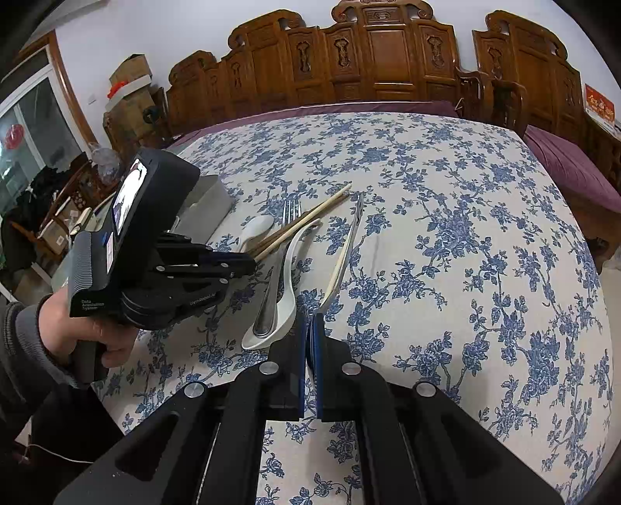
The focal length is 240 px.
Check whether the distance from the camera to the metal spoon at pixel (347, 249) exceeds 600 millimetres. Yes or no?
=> no
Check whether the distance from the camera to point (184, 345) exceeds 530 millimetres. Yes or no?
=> no
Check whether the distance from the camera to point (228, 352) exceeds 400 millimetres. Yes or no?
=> no
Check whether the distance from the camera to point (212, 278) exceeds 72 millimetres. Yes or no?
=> yes
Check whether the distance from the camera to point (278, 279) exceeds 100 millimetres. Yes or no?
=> yes
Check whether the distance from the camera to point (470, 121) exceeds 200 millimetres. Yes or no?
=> yes
